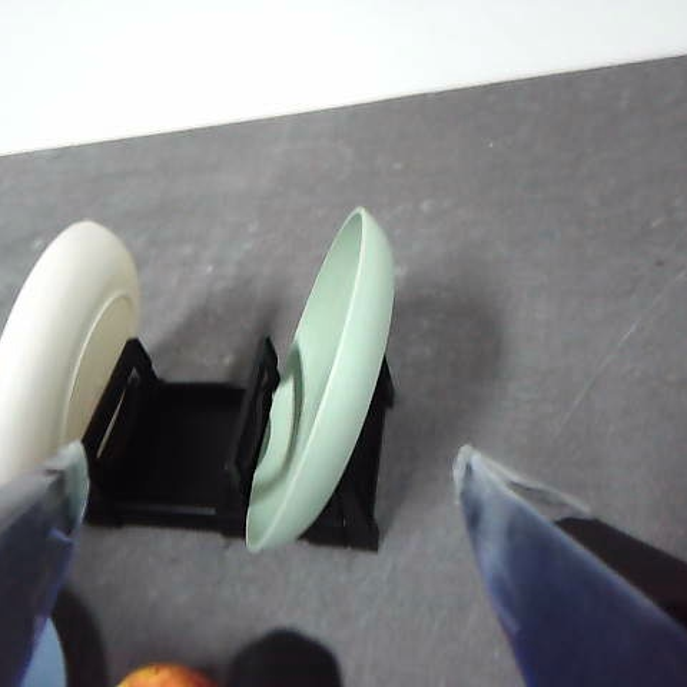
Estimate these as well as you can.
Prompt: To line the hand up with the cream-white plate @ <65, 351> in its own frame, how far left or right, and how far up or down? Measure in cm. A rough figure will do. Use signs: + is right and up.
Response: (-11, -6)

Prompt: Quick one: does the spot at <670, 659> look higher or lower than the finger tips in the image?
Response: lower

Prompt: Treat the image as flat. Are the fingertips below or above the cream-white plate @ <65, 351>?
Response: below

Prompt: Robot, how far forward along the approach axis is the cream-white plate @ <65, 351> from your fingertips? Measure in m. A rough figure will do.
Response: 0.20

